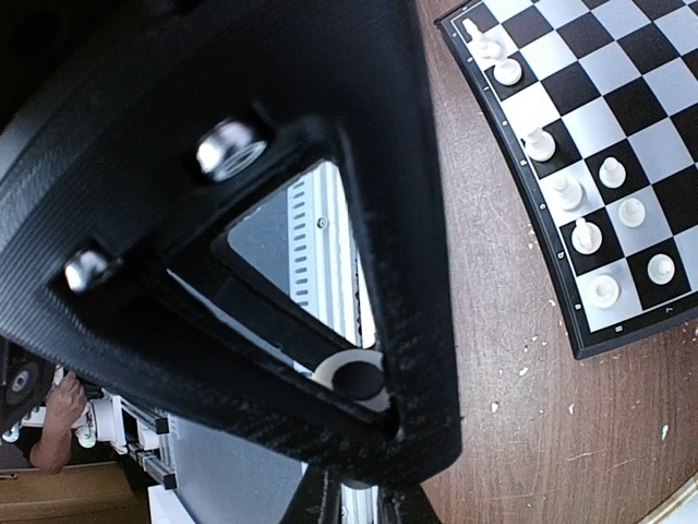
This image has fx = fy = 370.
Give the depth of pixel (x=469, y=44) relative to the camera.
24.1 cm
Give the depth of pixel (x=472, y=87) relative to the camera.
24.0 cm
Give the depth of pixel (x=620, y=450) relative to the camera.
16.4 cm
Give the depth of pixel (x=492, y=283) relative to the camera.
23.7 cm
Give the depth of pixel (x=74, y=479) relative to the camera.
177.3 cm
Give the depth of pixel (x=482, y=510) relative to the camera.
21.6 cm
